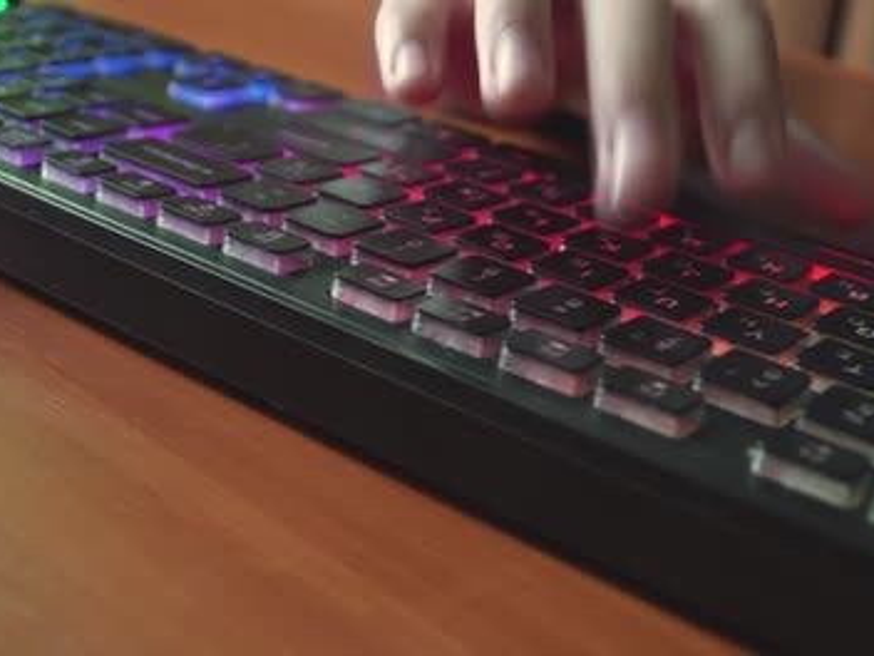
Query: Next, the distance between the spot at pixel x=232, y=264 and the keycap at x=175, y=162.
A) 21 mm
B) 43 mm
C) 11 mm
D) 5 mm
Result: B
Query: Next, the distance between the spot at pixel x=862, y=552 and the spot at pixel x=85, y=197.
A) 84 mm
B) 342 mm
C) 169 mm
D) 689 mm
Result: C
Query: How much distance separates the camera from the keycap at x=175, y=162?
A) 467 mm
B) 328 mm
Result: B
